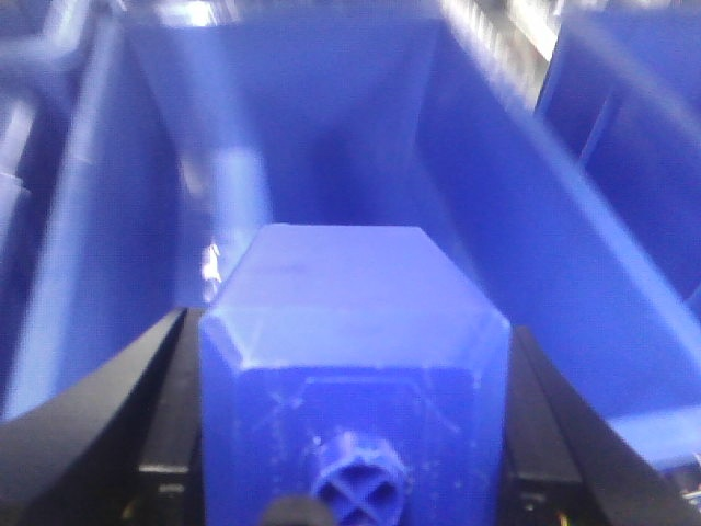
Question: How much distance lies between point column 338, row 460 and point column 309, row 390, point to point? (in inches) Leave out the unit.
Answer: 0.4

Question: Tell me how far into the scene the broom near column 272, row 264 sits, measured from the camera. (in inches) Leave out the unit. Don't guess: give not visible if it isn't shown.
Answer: not visible

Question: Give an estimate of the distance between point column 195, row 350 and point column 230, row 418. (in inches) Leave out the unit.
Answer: 1.3

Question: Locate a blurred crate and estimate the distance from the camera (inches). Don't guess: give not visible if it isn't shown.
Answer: column 526, row 219, 17.1 inches

